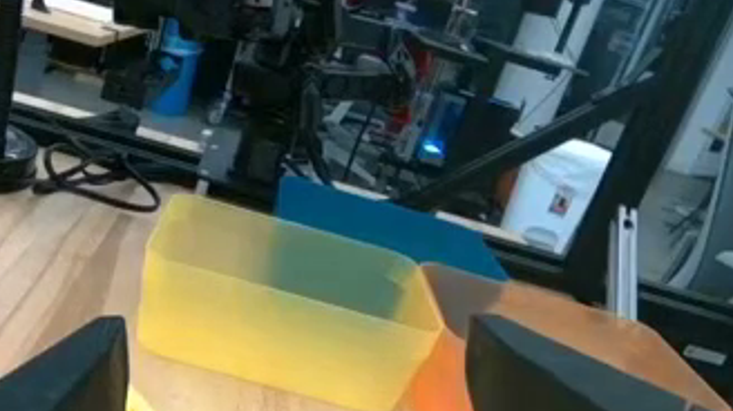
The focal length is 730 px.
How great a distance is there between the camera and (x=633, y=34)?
16.115 feet

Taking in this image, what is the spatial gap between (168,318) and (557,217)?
392.3 centimetres

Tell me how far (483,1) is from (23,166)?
4277 mm

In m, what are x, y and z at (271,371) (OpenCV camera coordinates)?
(-0.059, 0.102, 0.438)

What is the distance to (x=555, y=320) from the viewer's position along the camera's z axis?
57.2 centimetres

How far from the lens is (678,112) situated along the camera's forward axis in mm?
763

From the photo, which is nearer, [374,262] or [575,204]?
[374,262]

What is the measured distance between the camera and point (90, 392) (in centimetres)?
8.1

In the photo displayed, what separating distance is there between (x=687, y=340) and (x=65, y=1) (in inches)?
77.77

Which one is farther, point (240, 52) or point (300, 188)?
point (240, 52)

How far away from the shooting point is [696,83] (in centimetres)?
75.4

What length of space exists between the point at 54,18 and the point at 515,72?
316.5 cm

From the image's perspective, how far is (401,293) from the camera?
0.540 meters

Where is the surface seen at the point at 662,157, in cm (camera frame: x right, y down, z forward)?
(28.6, -4.7, 77.8)

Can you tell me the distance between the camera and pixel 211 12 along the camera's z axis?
1.779ft

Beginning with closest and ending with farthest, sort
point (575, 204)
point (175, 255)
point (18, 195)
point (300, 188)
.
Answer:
point (175, 255), point (18, 195), point (300, 188), point (575, 204)

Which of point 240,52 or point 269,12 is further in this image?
point 240,52

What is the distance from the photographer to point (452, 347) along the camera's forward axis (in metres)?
0.447

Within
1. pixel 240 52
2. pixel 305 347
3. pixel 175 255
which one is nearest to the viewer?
pixel 305 347

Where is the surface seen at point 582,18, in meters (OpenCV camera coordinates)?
(1.288, -1.143, 4.769)

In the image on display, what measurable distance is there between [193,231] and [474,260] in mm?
250

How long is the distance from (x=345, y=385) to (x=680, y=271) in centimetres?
160.1

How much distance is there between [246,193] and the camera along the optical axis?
0.724m
